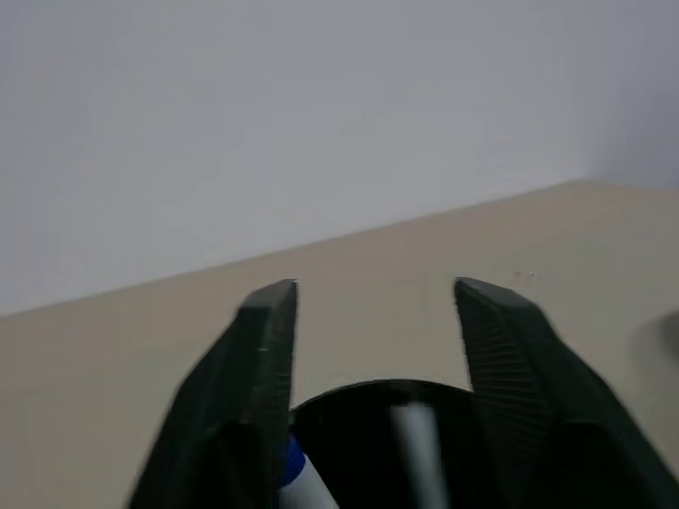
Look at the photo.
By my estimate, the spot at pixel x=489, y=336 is 8.0 cm from the camera.
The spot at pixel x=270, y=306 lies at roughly 7.6 cm from the camera.
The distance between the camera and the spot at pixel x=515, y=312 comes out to 7.5 cm.
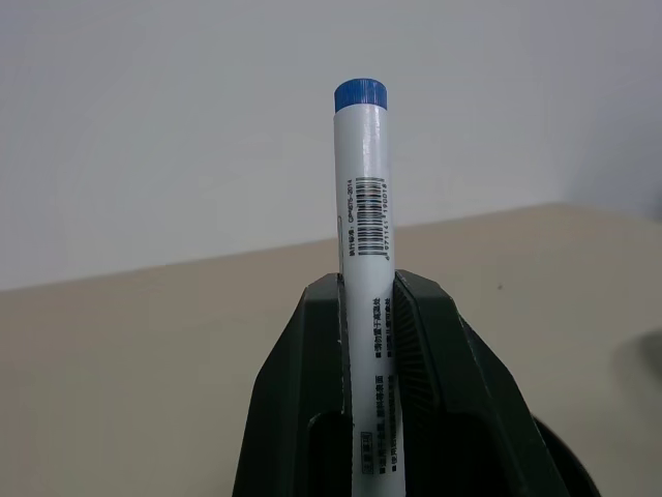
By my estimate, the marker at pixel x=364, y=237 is 9.1 cm from the camera.
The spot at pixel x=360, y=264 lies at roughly 9.0 cm from the camera.
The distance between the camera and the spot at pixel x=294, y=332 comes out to 7.0 cm.
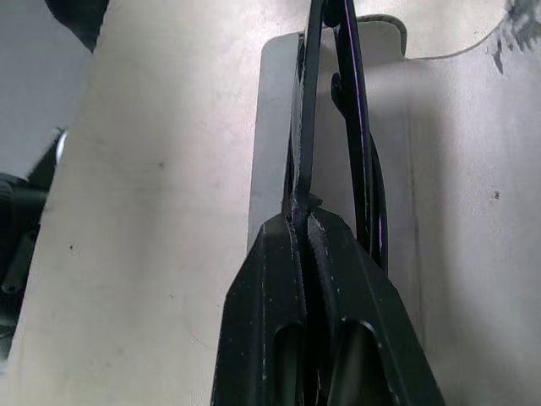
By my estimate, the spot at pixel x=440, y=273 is 9.3 cm from the camera.
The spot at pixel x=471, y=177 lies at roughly 9.7 cm from the camera.
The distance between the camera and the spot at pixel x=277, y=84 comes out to 12.3 cm.
